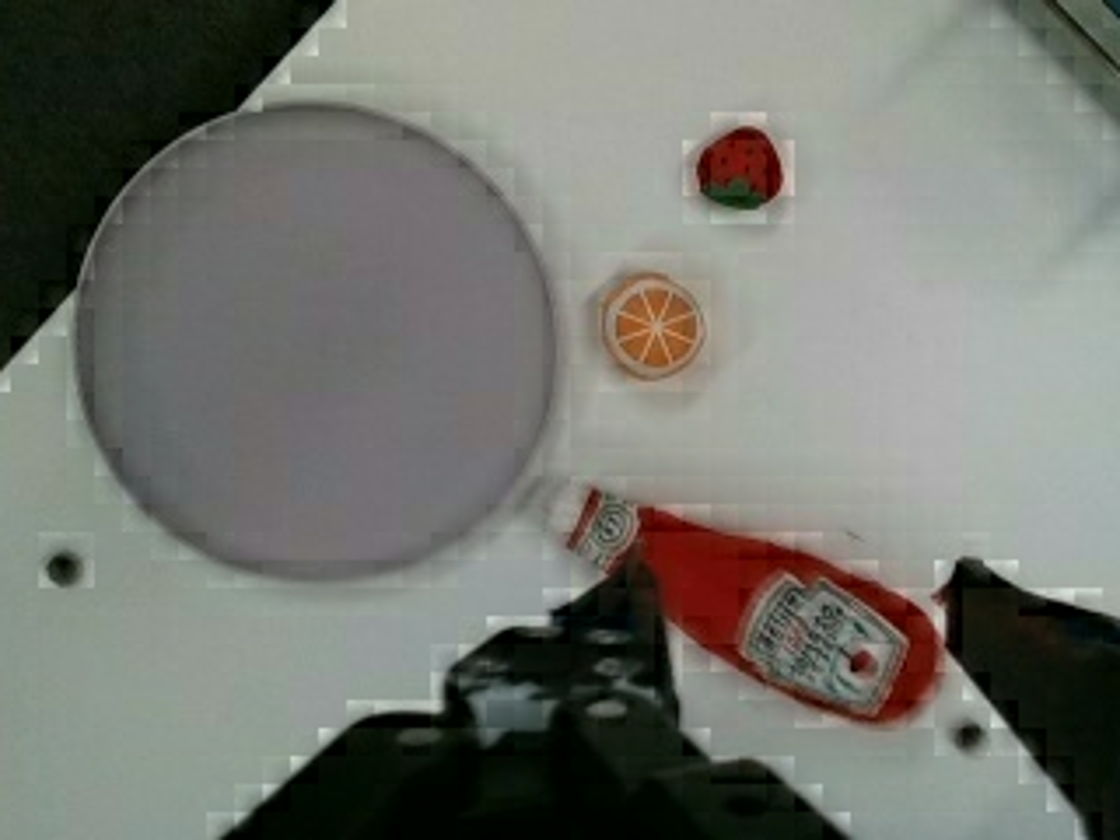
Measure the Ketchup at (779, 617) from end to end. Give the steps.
Actual size: about 20.8 cm
Edge pixels: (551, 519), (934, 683)
Size in pixels = sqrt((934 - 551)^2 + (683 - 519)^2) = 417 px
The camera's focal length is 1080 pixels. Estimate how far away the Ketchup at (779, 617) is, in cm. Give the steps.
Distance from the camera = focal length * actual size / size in pixels = 1080 * 20.8 / 417 = 53.9 cm
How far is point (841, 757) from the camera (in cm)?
57.3
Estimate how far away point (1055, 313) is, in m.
0.580
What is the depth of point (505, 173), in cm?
57.1
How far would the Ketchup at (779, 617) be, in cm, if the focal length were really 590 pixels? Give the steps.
Distance from the camera = focal length * actual size / size in pixels = 590 * 20.8 / 417 = 29.4 cm
